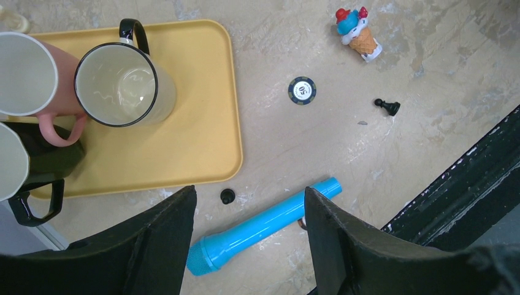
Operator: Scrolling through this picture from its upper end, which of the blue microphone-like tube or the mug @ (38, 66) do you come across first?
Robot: the mug
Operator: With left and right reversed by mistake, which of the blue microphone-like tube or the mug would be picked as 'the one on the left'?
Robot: the blue microphone-like tube
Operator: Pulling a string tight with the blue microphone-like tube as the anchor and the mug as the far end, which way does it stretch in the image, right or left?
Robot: left
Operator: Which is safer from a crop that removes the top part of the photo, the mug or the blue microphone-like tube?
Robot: the blue microphone-like tube
